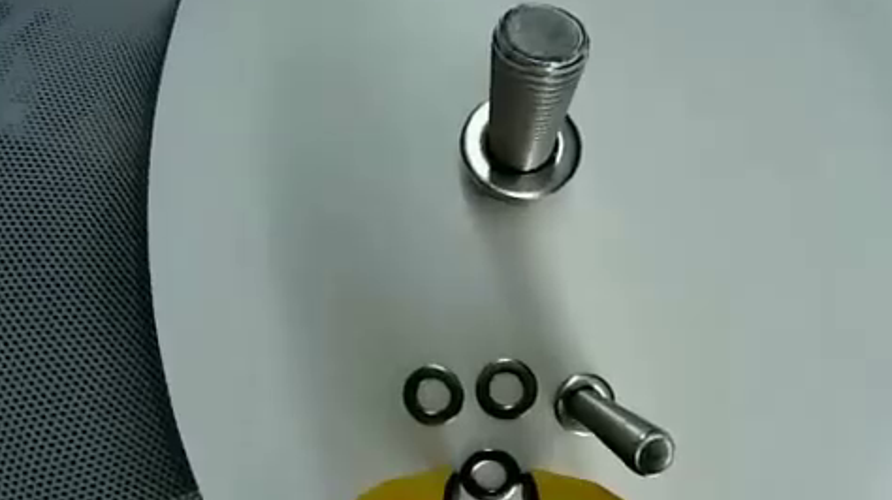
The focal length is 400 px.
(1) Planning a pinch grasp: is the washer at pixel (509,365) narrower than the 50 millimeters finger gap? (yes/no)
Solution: Yes
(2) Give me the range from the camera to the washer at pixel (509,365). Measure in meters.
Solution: 0.128
